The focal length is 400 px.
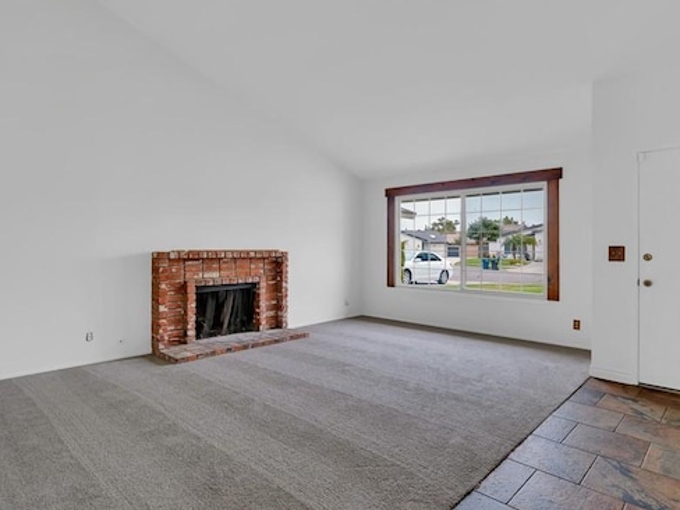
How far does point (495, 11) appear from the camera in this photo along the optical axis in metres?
3.06

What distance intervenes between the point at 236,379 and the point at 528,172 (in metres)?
4.27

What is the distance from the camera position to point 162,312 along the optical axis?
15.3 feet

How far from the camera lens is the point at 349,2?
11.2 feet

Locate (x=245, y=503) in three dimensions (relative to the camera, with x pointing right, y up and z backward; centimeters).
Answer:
(-44, -117, -195)

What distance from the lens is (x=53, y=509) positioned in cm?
196

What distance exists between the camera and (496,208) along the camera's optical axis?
5539 mm

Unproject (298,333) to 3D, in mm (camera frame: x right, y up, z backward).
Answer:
(-526, -1034, -5380)

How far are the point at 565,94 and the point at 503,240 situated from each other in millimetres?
2140

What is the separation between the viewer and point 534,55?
11.1 feet

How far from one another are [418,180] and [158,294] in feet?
13.3

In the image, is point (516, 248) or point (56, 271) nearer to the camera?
point (56, 271)

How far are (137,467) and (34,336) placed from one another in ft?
8.09

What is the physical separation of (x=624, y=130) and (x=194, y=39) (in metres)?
4.48

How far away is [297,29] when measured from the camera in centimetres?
393

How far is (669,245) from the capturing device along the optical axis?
10.6 feet

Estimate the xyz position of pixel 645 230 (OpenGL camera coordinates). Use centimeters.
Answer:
(267, 21, -336)

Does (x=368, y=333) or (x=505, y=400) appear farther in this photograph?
(x=368, y=333)

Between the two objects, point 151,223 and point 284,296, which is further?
point 284,296

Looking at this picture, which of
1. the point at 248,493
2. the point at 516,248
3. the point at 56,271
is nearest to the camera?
the point at 248,493

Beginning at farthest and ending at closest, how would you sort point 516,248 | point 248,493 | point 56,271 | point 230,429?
point 516,248 → point 56,271 → point 230,429 → point 248,493

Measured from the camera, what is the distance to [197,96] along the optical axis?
5.05 m

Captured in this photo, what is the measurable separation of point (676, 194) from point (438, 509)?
3188 millimetres
